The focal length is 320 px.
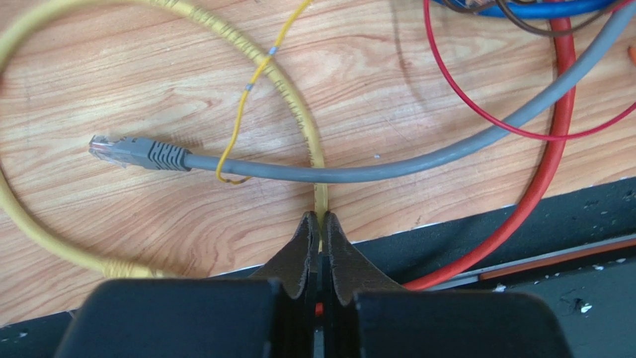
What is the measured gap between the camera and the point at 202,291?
0.03m

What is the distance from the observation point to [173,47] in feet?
0.46

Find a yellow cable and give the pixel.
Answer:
(294,112)

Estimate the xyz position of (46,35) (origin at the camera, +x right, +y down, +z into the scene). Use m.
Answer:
(-0.120, -0.064, 0.140)

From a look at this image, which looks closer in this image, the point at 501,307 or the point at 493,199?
the point at 501,307

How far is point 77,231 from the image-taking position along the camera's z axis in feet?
0.52

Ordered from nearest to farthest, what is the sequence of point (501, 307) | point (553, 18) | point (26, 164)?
point (501, 307) → point (553, 18) → point (26, 164)

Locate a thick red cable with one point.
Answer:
(552, 146)

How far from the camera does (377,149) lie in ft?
0.48

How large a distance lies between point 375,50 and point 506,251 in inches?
4.56

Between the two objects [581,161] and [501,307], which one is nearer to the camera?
[501,307]

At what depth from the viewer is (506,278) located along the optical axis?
161 millimetres

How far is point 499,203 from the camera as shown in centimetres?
15.0

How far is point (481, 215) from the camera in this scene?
153mm

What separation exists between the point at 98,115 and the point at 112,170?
0.085ft

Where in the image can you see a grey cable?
(298,173)

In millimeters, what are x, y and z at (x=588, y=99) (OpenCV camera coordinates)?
(117, -36, 140)

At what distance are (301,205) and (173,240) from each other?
66 mm

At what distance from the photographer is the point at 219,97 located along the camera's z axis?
0.471 ft

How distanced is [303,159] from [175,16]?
0.08m
